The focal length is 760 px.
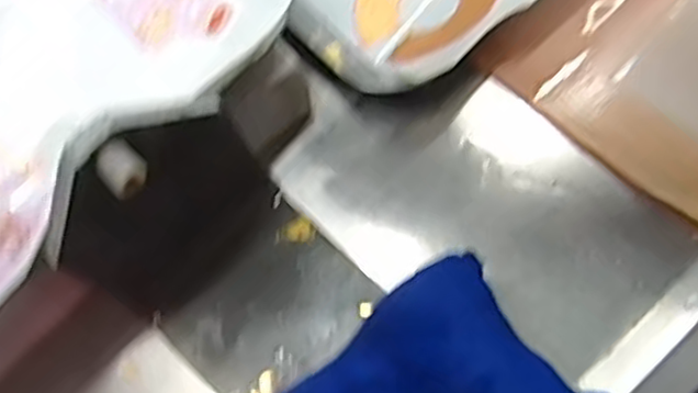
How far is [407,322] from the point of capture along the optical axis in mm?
341

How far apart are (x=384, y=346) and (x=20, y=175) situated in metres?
0.203

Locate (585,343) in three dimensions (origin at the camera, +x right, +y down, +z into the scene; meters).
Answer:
(0.122, 0.076, 0.378)

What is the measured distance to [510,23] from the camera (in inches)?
16.90

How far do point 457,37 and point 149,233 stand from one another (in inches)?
7.56

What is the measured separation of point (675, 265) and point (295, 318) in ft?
0.649

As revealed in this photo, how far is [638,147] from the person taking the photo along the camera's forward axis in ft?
1.327

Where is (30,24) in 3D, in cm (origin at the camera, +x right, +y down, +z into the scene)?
(-17.1, -9.0, 43.6)

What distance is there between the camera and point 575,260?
0.393 meters

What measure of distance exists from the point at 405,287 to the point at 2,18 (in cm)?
26.9

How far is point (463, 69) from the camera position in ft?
1.447

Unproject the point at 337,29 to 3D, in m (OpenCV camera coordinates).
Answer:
(-0.005, -0.093, 0.449)

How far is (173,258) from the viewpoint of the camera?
1.279 ft

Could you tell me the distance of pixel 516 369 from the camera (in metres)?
0.328

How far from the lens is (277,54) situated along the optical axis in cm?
40.8

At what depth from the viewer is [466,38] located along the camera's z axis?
0.420 m

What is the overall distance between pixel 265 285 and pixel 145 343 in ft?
0.274

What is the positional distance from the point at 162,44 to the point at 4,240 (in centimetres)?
12.4
